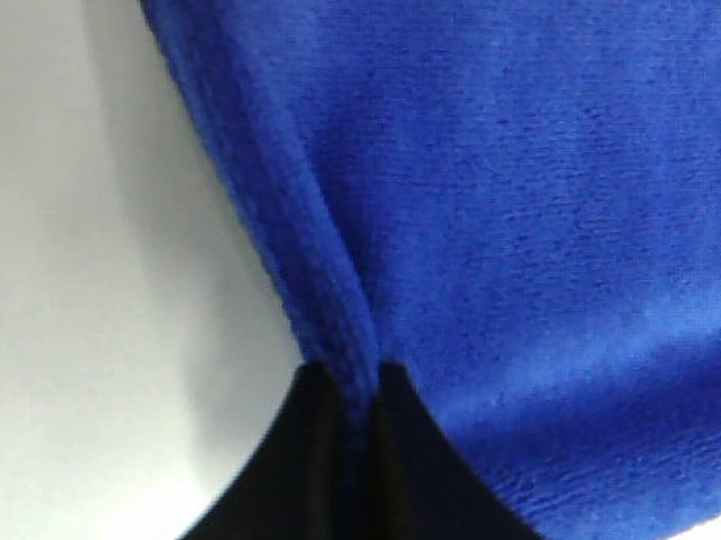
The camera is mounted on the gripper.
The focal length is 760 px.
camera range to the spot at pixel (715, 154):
0.175 m.
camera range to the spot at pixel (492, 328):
0.155 m.
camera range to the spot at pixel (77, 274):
0.129 m.
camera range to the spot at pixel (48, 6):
0.113 m.
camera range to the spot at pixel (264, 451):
0.091 m.
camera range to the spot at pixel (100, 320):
0.133 m.
